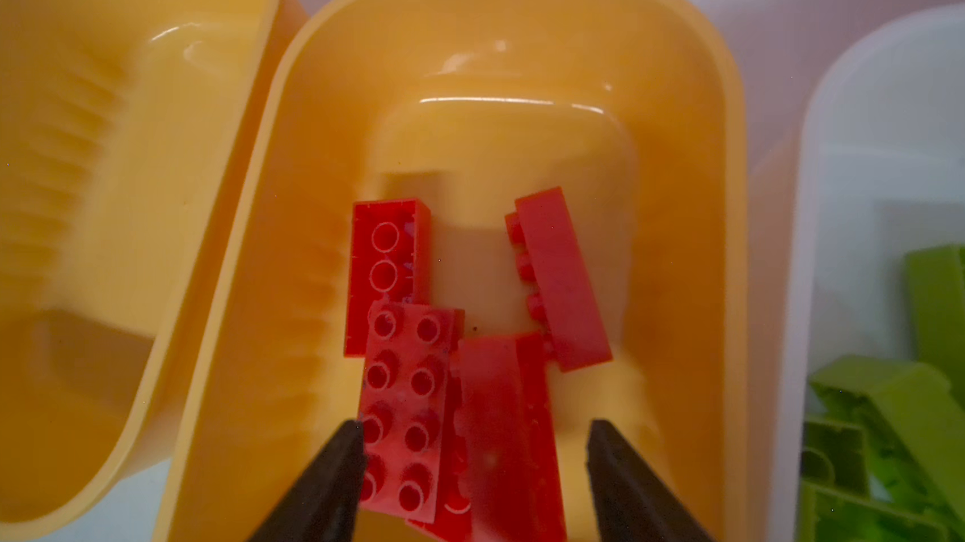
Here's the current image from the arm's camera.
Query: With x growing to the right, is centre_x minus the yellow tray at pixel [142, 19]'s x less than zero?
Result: No
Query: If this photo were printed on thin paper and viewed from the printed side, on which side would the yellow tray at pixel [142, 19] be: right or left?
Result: Left
